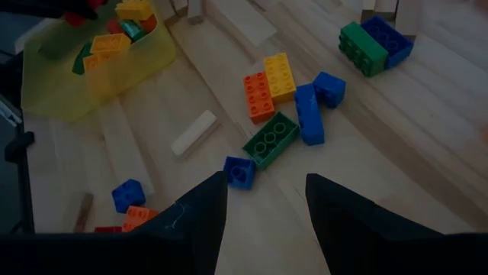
Compared with the fingertips, the green brick at pixel (275, 137) sits off to the side by 2.3 centimetres to the right.
The side-to-side move that centers the gripper on the small blue brick at pixel (306, 98) is 5.7 centimetres to the right.
The lateral shift required before the jaws line up with the wooden block at pixel (202, 127) is 6.9 centimetres to the left.
